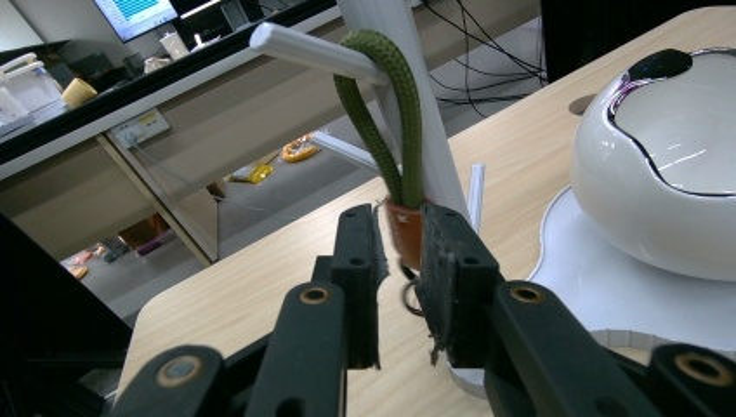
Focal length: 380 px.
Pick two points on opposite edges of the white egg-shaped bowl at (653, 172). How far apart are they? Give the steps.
Real span ≈ 11.2 cm
Opposite edges: (653, 54), (653, 264)
Span in the image = 264 − 54 = 210 px
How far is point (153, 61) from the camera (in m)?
1.54
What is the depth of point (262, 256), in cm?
40.5
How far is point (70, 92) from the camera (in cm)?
142.6
